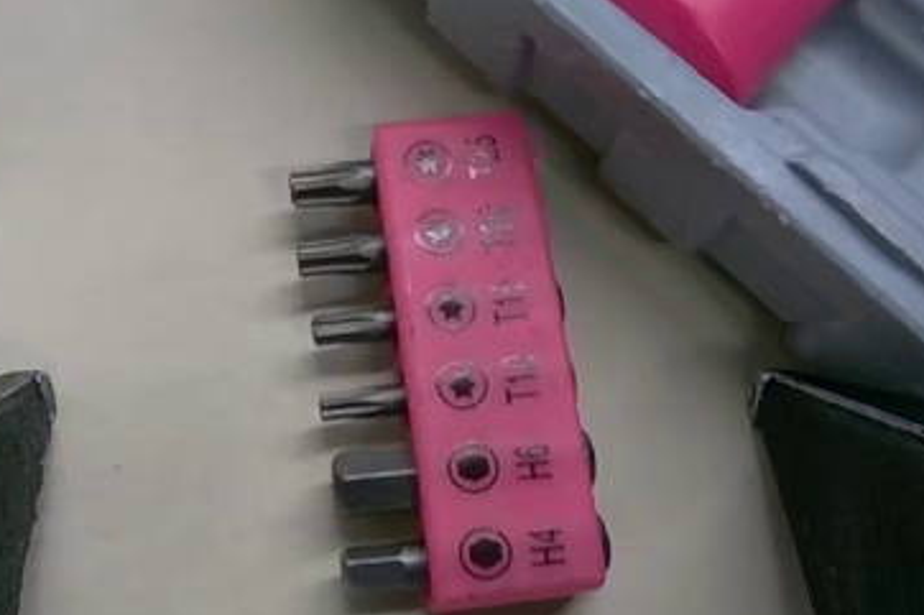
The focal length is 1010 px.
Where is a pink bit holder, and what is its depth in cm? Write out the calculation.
Position in the image: (499, 465)
Opposite edges: (414, 124), (482, 607)
Span in the image = sqrt((482 - 414)^2 + (607 - 124)^2) = 488 px
Actual span: about 4.7 cm
Depth = focal length * actual span / span in the image = 1010 * 4.7 / 488 = 9.7 cm
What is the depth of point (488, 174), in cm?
9.8
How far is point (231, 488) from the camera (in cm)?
10.4
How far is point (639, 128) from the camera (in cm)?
9.4
